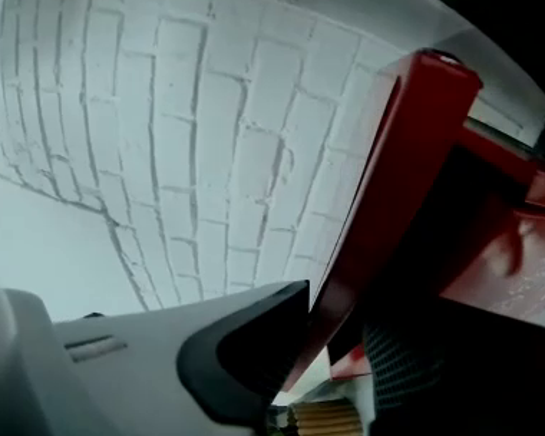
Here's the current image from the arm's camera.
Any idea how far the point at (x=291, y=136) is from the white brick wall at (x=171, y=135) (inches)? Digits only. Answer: 7.0
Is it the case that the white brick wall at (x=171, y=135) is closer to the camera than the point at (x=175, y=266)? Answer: Yes.
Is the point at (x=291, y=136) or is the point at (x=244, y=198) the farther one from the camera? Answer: point at (x=244, y=198)
